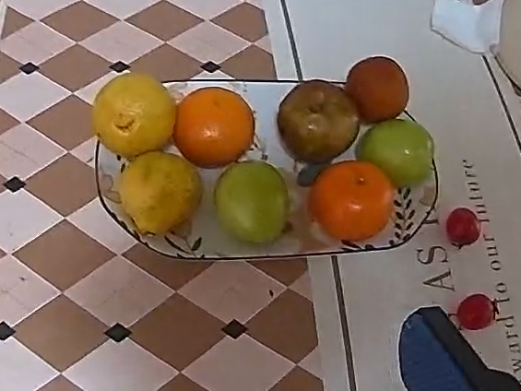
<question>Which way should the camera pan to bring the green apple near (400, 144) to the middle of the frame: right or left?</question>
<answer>right</answer>
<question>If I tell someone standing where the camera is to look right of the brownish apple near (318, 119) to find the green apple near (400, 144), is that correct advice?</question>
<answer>yes</answer>
